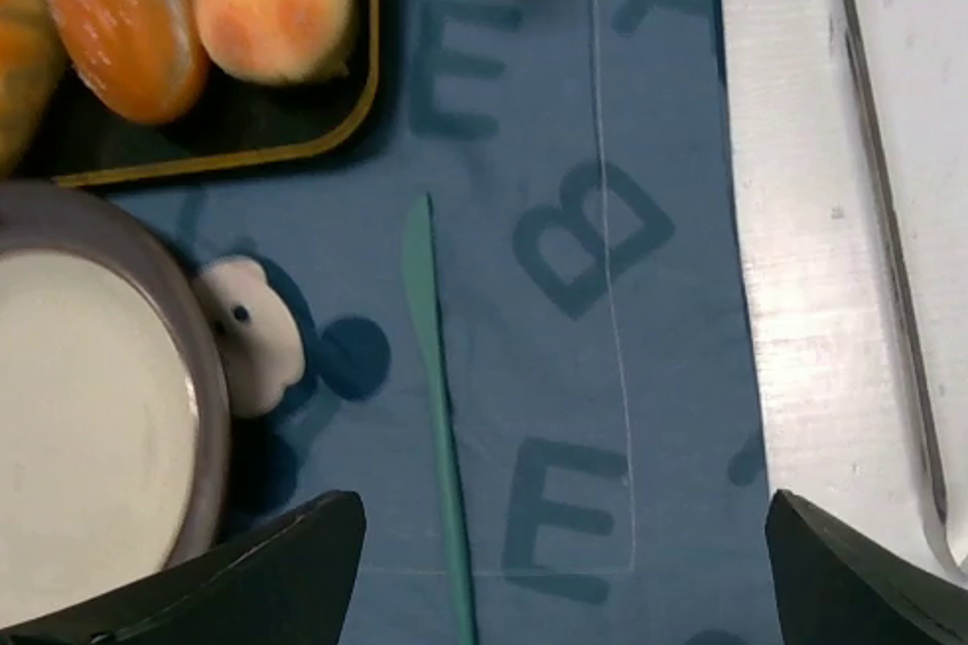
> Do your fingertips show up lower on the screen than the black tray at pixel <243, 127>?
yes
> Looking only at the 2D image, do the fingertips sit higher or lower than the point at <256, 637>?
higher
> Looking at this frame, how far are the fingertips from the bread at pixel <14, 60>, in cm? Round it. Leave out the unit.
35
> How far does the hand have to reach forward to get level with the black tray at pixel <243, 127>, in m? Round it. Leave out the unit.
0.22
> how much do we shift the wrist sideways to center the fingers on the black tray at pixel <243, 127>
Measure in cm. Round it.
left: 15
